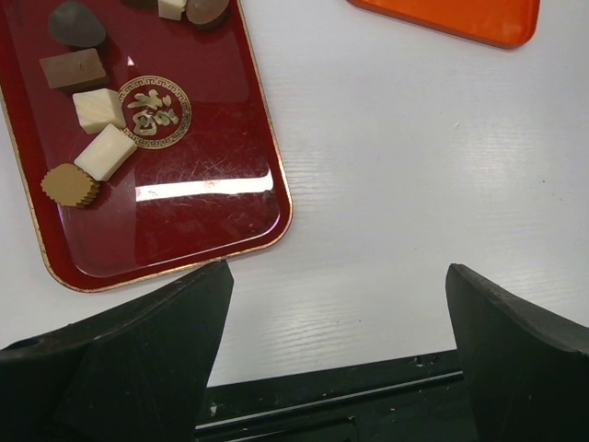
the glossy dark red tray depth estimate (m) = 0.299
distance the brown chocolate chunk at x=75, y=71 to the orange lid at x=497, y=22 (m) = 0.345
the brown chocolate chunk at x=75, y=71 width estimate (m) = 0.024
